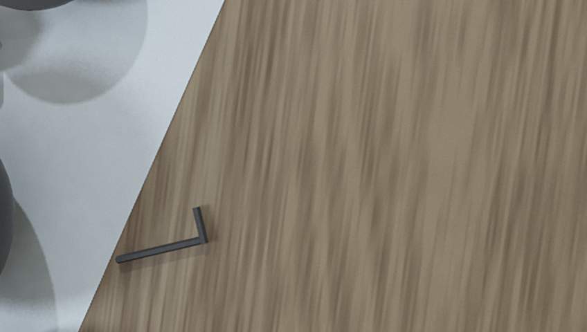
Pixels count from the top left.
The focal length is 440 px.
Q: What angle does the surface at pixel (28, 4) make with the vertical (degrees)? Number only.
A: 90
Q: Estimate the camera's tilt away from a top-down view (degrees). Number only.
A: 8
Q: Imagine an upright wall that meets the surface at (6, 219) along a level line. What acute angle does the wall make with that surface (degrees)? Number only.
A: 14
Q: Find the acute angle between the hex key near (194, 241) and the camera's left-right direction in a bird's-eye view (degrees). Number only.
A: 14
